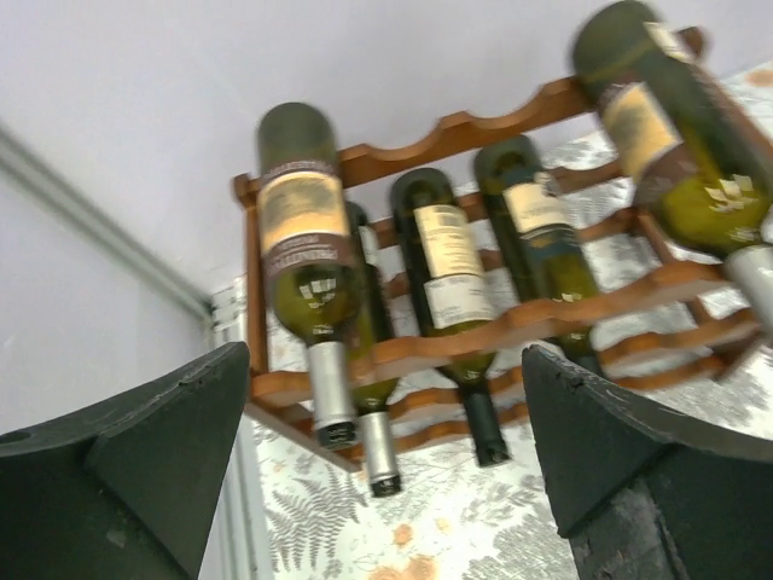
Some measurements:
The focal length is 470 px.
Q1. Would turning the camera left swing it away from or toward the reddish-brown wine rack @ (x=731, y=337)?
A1. away from

Q2. With the gripper at the image centre, which of its sides is more likely to bump the wine bottle @ (x=698, y=166), right or left?
A2. right

